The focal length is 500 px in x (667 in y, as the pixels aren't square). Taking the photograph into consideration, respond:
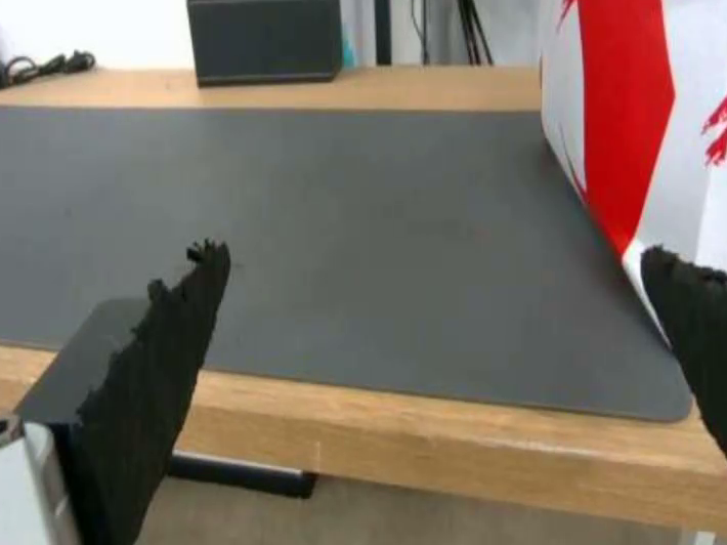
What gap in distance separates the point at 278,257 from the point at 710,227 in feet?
0.724

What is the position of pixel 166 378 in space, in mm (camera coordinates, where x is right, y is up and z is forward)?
(-39, -16, 104)

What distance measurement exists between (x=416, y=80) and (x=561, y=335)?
519mm

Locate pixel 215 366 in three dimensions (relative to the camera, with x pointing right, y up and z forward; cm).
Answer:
(-6.5, -3.1, 22.8)

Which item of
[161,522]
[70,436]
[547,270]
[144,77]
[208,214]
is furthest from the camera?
[161,522]

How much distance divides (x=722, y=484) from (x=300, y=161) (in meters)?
0.351

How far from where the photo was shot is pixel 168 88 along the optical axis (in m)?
0.759

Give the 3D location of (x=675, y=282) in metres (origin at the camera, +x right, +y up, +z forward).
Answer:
(0.071, -0.002, 0.109)

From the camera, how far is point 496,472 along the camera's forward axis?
0.610 ft

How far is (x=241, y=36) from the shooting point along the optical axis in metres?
0.715

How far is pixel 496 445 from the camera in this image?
0.182m

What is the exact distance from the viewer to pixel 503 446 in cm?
18.1

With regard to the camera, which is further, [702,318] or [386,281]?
[386,281]

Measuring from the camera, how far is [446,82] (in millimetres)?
670

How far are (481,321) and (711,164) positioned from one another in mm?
106

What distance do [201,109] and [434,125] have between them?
290 millimetres

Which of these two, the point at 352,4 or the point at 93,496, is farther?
the point at 352,4

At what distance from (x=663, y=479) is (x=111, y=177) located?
440 mm

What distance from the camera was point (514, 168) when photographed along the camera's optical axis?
0.394 metres

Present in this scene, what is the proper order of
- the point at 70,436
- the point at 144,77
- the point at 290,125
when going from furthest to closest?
the point at 144,77, the point at 290,125, the point at 70,436

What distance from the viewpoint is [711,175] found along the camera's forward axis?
0.585ft

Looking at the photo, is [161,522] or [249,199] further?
[161,522]

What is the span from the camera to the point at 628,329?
22.4 centimetres
